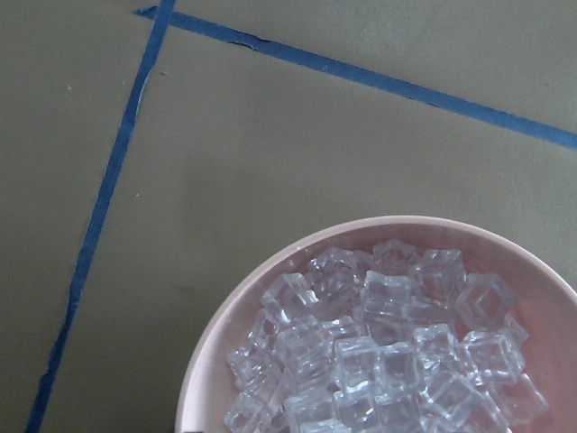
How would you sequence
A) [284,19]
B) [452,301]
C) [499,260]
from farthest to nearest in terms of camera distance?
[284,19]
[452,301]
[499,260]

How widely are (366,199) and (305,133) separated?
61 mm

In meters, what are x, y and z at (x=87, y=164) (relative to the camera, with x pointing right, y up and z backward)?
(-0.137, 0.034, -0.283)

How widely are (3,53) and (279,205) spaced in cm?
21.6

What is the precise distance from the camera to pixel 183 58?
0.28 m

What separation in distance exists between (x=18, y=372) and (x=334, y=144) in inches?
10.44

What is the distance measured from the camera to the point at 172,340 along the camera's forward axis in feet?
0.93

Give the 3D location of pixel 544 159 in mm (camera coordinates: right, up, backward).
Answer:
(173, 38, -284)

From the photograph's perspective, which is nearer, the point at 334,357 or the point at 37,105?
the point at 334,357

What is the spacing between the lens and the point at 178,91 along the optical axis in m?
0.28

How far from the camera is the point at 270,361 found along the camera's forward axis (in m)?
0.23

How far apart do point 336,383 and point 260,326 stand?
52 mm

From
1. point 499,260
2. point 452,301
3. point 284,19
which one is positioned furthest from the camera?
point 284,19

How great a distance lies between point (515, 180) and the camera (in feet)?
0.93

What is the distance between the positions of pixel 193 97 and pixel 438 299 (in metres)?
0.20

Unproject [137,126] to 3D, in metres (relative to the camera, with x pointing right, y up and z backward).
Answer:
(-0.103, 0.060, -0.283)

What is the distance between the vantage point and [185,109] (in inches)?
11.14

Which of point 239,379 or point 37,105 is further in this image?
point 37,105

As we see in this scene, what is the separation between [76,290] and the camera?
28.3cm

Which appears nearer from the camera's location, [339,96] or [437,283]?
[437,283]

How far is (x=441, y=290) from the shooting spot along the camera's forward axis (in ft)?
0.74

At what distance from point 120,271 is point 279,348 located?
12.7cm

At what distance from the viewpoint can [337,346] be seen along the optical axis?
22.5 centimetres
